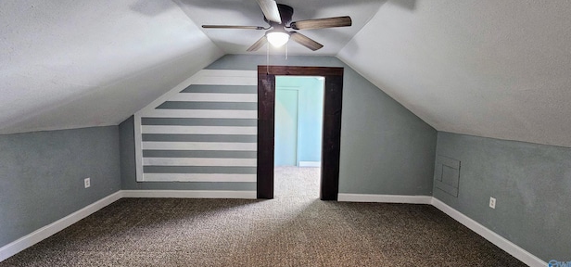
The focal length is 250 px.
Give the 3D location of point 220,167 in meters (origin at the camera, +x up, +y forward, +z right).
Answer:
(-0.48, 3.51, -0.92)

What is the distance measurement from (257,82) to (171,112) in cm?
124

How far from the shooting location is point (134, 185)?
3530 mm

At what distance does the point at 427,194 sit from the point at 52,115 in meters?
4.36

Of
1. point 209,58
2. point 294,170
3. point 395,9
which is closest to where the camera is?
point 395,9

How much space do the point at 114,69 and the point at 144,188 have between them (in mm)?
2102

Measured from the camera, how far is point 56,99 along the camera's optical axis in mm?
1952

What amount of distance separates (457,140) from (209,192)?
3.33m

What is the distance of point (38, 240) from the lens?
233 centimetres

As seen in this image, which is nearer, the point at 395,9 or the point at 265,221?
the point at 395,9

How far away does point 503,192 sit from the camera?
2.35m

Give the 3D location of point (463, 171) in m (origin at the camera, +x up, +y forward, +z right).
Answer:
(-0.45, 2.88, 2.11)

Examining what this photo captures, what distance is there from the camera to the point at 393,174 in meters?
3.46

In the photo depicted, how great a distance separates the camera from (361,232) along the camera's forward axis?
260 cm

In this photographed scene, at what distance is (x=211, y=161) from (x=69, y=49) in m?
2.21

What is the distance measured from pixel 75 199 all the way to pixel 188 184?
47.9 inches

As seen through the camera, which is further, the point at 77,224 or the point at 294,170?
the point at 294,170

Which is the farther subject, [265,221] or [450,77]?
[265,221]

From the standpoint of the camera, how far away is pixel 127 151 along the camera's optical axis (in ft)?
11.4

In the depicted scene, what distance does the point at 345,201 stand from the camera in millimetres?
3478

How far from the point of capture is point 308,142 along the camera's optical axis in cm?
585

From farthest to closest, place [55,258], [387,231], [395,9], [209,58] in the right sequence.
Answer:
[209,58] > [387,231] > [55,258] > [395,9]

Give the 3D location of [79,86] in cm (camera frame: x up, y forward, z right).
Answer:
(36, 196, -160)
